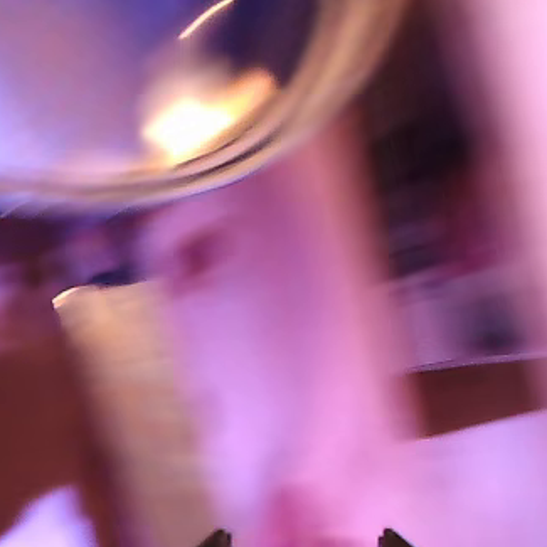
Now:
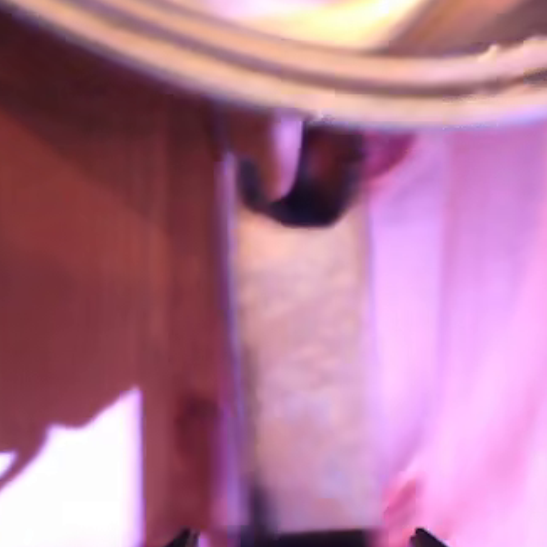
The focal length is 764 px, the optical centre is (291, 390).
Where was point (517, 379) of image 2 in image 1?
[368, 391]
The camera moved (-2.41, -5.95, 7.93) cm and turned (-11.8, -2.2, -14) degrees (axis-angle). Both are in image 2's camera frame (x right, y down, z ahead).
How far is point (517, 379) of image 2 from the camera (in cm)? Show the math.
Match in image 1: (368, 391)
Lens distortion: small
Without the rotation = (368, 391) rotated by (11.8, 2.2, 14) degrees = (416, 256)
Parallax in y = 256 - 379 = -123 px
Pixels from centre = 256 - 390 = -134 px
Depth = (focal length * move down - pixels from centre * move ahead) / parallax = (764 * (-5.95) - (-134) * 7.93) / (-123) = (-4545.8 - (-1062.62)) / (-123) = -3483.18 / (-123) = 28.3 cm
